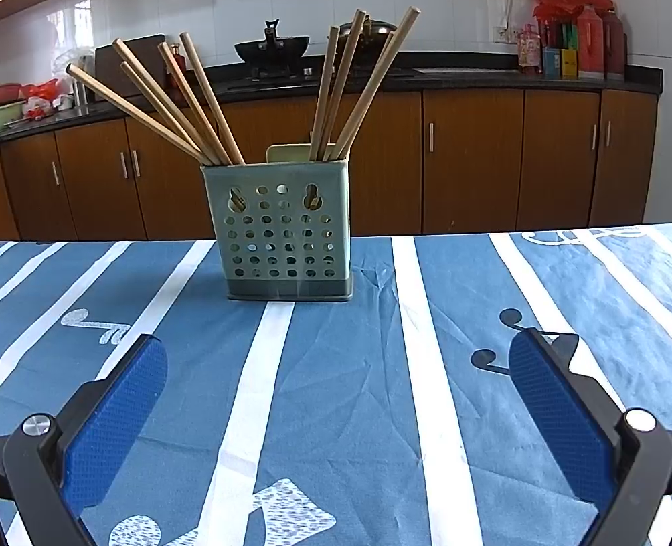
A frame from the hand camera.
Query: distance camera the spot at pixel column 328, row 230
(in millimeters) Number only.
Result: 378
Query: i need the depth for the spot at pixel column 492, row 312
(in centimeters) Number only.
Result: 37.9
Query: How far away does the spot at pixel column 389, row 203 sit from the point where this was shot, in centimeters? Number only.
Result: 157.9
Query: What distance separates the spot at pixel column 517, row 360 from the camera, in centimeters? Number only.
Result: 10.8
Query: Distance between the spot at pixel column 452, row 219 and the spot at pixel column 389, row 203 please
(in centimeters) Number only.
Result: 27.3
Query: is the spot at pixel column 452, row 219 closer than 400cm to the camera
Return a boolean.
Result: true
